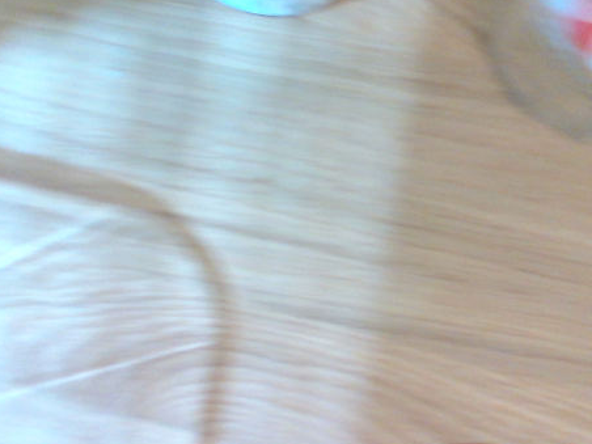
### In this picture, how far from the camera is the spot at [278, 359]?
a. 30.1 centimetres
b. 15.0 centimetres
a

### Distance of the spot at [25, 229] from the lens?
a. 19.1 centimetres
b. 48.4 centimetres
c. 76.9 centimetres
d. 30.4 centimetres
d

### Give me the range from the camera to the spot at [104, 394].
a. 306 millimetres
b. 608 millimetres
a

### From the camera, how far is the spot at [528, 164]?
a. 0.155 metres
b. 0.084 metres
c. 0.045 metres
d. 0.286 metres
d

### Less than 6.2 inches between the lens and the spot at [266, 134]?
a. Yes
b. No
b

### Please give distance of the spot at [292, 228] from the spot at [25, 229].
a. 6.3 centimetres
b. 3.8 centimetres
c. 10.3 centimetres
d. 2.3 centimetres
c

